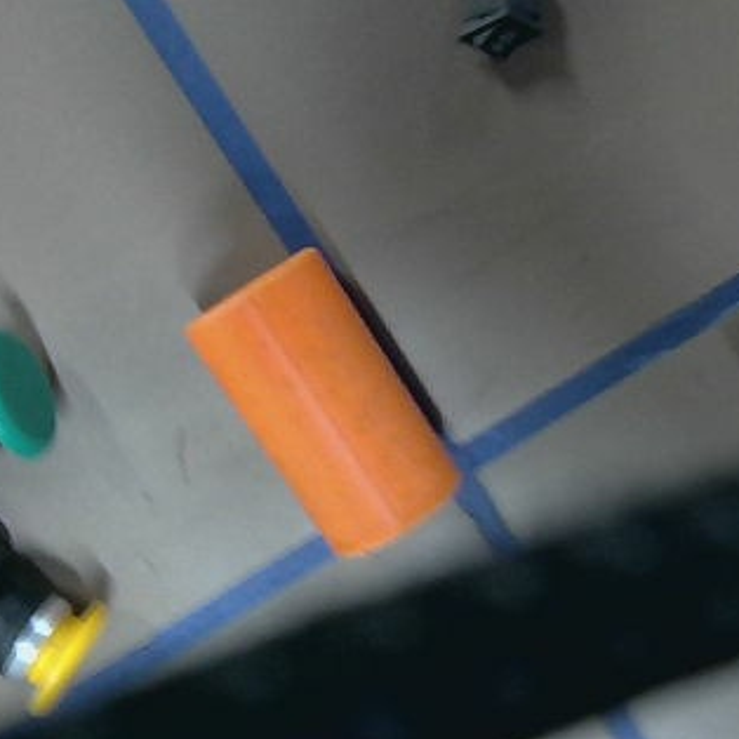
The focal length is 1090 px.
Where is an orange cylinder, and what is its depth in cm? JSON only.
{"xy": [290, 349], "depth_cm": 30.4}
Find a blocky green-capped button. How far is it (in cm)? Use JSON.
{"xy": [8, 389], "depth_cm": 31.0}
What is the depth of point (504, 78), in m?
0.33
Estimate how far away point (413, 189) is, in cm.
33.4
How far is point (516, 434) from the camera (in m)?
0.35
